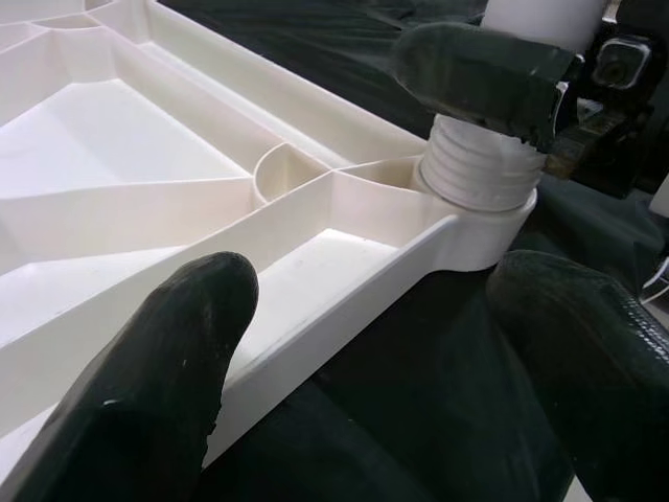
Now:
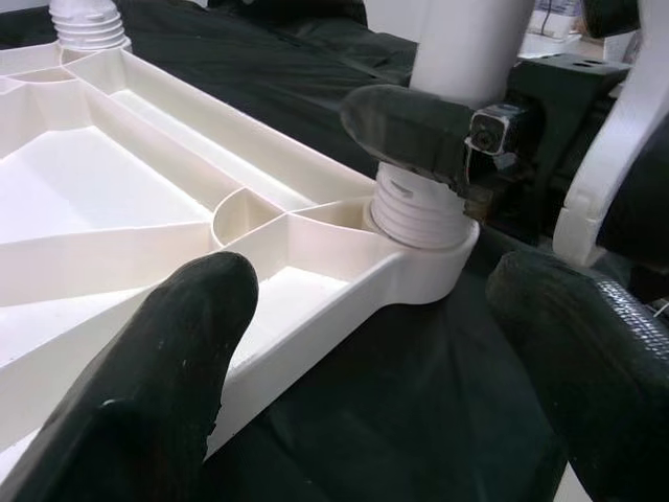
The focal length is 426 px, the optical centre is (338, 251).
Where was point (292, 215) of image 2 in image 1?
[337, 173]
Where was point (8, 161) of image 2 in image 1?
[34, 113]
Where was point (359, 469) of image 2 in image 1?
[409, 441]
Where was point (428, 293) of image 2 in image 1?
[481, 259]
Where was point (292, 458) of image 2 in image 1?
[339, 427]
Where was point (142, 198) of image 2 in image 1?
[173, 154]
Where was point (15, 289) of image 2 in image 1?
[48, 244]
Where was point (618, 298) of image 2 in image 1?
on the gripper
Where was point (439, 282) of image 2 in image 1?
[492, 249]
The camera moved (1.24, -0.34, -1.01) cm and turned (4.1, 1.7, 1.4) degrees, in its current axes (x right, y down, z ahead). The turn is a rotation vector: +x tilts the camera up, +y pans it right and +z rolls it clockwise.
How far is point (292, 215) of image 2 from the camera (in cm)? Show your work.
Same point in image 1: (337, 173)
Lens distortion: small
With the camera's turn undone = (337, 173) rotated by (-4.1, -1.7, -1.4) degrees = (323, 204)
Parallax in x = 323 − 292 = 31 px
Pixels from centre = 323 − 338 = -15 px
Depth = (focal length × move right − pixels from centre × move ahead) ÷ parallax = (426 × 1.24 − (-15) × (-1.01)) ÷ 31 = (528.24 − 15.15) ÷ 31 = 513.09 ÷ 31 = 16.6 cm
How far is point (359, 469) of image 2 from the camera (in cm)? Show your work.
Same point in image 1: (409, 441)
Lens distortion: small
With the camera's turn undone = (409, 441) rotated by (-4.1, -1.7, -1.4) degrees = (403, 476)
Parallax in x = 403 − 359 = 44 px
Pixels from centre = 403 − 338 = 65 px
Depth = (focal length × move right − pixels from centre × move ahead) ÷ parallax = (426 × 1.24 − 65 × (-1.01)) ÷ 44 = (528.24 − (-65.65)) ÷ 44 = 593.89 ÷ 44 = 13.5 cm
